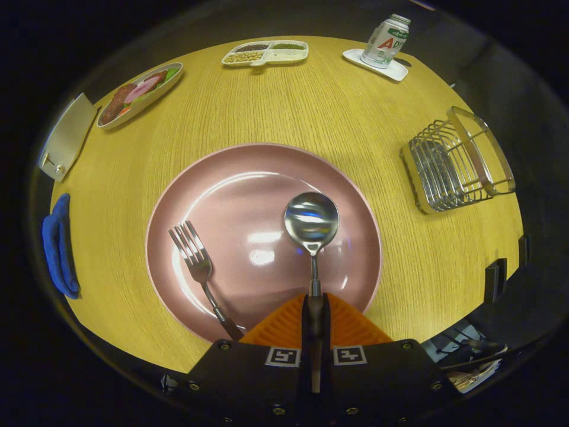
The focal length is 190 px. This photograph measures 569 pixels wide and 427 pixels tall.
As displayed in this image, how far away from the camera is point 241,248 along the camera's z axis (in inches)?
6.26

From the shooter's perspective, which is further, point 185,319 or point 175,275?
point 175,275

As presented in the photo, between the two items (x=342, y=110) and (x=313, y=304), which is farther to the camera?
(x=342, y=110)

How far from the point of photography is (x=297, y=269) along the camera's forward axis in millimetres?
156

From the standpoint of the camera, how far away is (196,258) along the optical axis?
0.15 m

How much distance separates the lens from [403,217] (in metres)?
0.18

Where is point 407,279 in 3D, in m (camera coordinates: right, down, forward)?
(0.126, 0.081, 0.159)

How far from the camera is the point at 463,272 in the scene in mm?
155

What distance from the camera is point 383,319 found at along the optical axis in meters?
0.15

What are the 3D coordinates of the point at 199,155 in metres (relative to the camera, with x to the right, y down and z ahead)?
(-0.098, -0.073, 0.189)

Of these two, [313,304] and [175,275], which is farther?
[175,275]

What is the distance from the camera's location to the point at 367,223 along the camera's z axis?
15.2 centimetres

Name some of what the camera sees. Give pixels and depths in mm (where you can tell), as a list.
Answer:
- metal spoon (312,222): 149 mm
- divided dish (265,52)
- pink plate (230,196): 166 mm
- blue cloth (58,247)
- grey board (67,136)
- wire cutlery holder (455,163)

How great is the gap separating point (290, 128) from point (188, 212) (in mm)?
148

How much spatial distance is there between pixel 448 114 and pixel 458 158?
0.537 feet

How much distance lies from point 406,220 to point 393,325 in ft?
0.45

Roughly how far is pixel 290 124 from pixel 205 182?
120 millimetres

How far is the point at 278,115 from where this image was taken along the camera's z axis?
20.2 centimetres
